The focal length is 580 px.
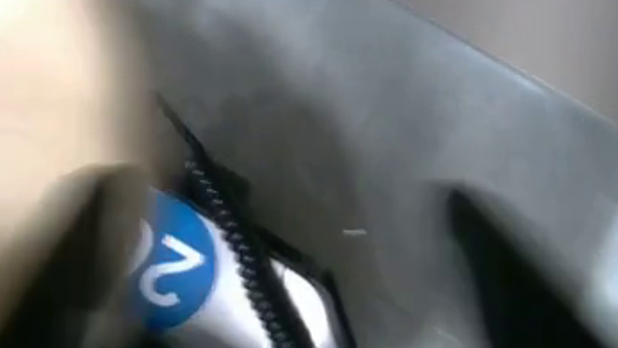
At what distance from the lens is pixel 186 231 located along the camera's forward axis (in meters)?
0.40

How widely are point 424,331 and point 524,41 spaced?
0.31m

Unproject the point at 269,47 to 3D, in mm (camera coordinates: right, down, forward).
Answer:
(-42, -129, 602)

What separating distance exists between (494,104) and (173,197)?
1.139 feet

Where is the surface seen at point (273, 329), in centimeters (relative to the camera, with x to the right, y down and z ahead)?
(-2.4, 10.3, 38.0)

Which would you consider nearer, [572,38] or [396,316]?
[572,38]

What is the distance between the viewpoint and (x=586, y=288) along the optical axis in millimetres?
617

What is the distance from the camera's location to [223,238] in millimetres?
388

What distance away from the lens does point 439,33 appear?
59.2 centimetres

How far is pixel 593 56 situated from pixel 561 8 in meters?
0.04

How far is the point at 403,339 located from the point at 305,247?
0.469 ft

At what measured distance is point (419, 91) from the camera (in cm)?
59.9

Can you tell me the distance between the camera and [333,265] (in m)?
0.62

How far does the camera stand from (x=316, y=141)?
61.1cm

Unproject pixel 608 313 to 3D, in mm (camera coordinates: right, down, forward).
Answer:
(301, 142, 621)

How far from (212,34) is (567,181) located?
38.1 centimetres

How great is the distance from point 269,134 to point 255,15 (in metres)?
0.12

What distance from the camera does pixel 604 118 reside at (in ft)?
1.58

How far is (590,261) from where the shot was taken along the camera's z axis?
608mm
